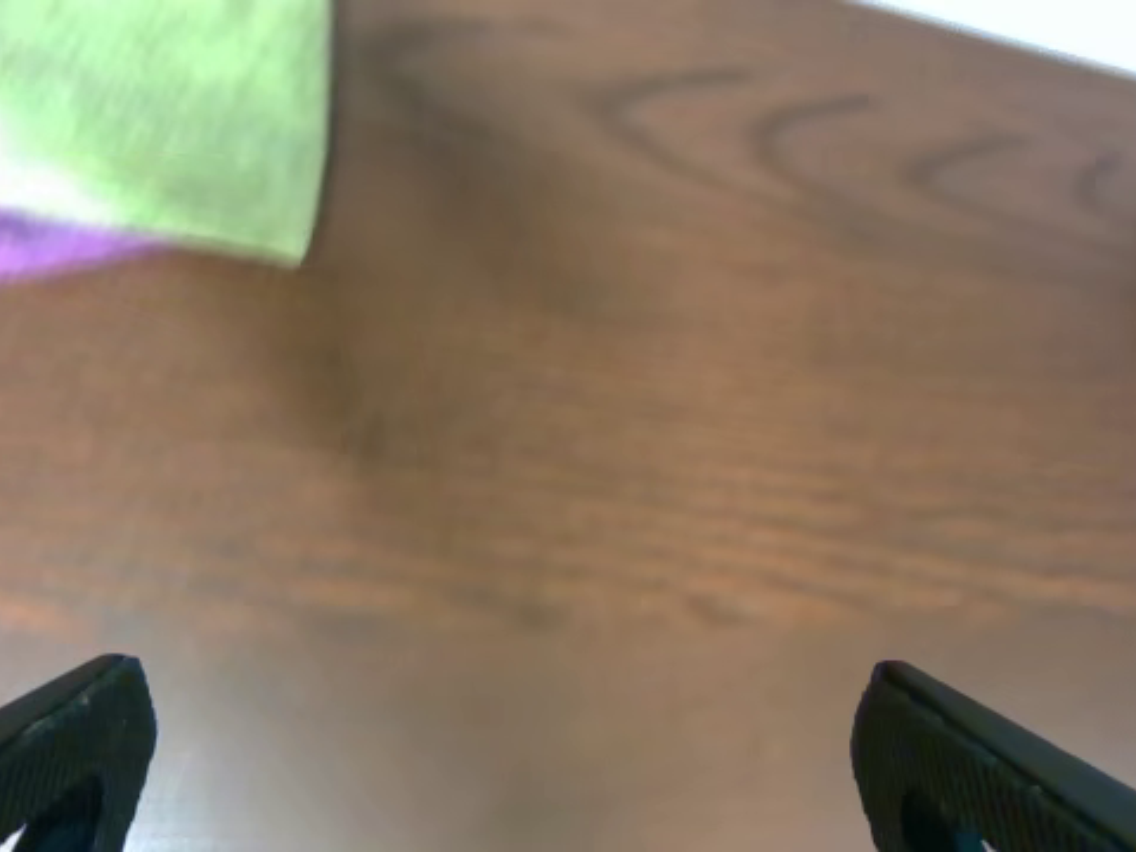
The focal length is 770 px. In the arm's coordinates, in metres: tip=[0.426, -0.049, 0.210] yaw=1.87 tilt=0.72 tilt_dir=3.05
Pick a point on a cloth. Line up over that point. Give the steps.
Cloth: pixel (124, 114)
Spot straight below the gripper: (315, 618)
Gap right in the image ≈ -0.076 m
Gap up in the image ≈ 0.162 m
Image right, in the arm's axes = (cos(yaw), sin(yaw)) = (cos(1.87), sin(1.87)) = (-0.295, 0.956)
Image up, in the arm's axes = (-sin(yaw), cos(yaw)) = (-0.956, -0.295)
Move = gap right * image right + gap up * image up = -0.076 * (-0.295, 0.956) + 0.162 * (-0.956, -0.295) = (-0.132, -0.120) m
Target = tip + move = (0.426, -0.049) + (-0.132, -0.120) = (0.294, -0.169) m
Distance to move = sqrt((-0.132)^2 + (-0.120)^2) = 0.178 m
Lined up before the move (within 0.02 m)? 0.178 >= 0.02, so no
